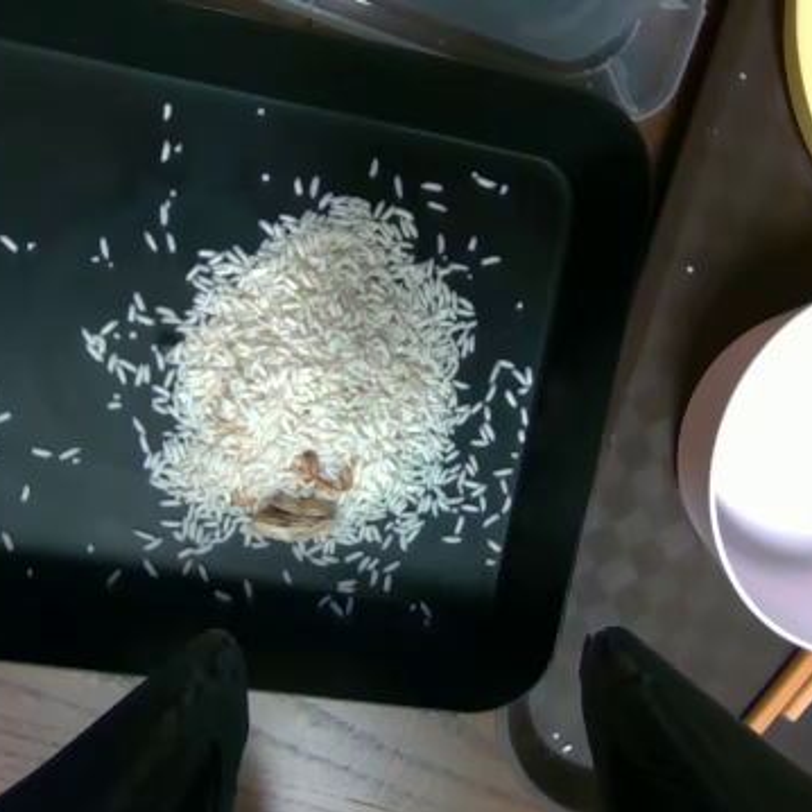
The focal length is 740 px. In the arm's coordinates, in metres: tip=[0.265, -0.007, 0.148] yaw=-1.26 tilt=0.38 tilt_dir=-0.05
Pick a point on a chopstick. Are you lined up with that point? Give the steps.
Chopstick: at (806, 675)
Where the gripper would land: (342, 463)
Error right in the image ~ 0.175 m
Error up in the image ~ -0.083 m
Image right, in the arm's axes = (cos(yaw), sin(yaw)) = (cos(-1.26), sin(-1.26)) = (0.306, -0.952)
Image up, in the arm's axes = (-sin(yaw), cos(yaw)) = (0.952, 0.306)
Move = error right * image right + error up * image up = 0.175 * (0.306, -0.952) + (-0.083) * (0.952, 0.306) = (-0.025, -0.192) m
New position = tip + move = (0.265, -0.007) + (-0.025, -0.192) = (0.240, -0.199) m
Length of the move = sqrt((-0.025)**2 + (-0.192)**2) = 0.194 m
Lined up (within 0.02 m)? 0.194 >= 0.02, so no
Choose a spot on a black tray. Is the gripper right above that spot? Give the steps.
Black tray: at (28, 125)
Where the gripper would land: (342, 463)
Error right in the image ~ -0.096 m
Error up in the image ~ 0.104 m
Image right, in the arm's axes = (cos(yaw), sin(yaw)) = (cos(-1.26), sin(-1.26)) = (0.306, -0.952)
Image up, in the arm's axes = (-sin(yaw), cos(yaw)) = (0.952, 0.306)
Move = error right * image right + error up * image up = -0.096 * (0.306, -0.952) + 0.104 * (0.952, 0.306) = (0.070, 0.123) m
New position = tip + move = (0.265, -0.007) + (0.070, 0.123) = (0.335, 0.116) m
Length of the move = sqrt(0.070**2 + 0.123**2) = 0.142 m
Lined up (within 0.02 m)? 0.142 >= 0.02, so no
